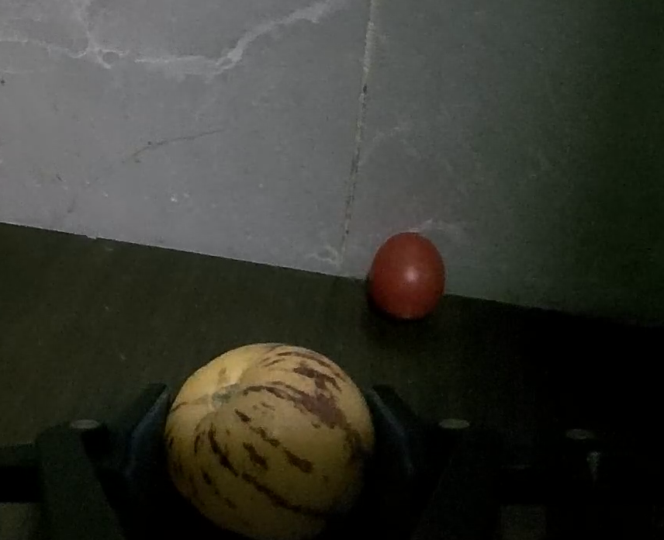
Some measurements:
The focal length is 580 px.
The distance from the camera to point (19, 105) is 19.5 centimetres.
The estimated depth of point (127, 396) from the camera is 17.7 centimetres.
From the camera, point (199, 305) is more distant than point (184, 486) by 8.4 centimetres.
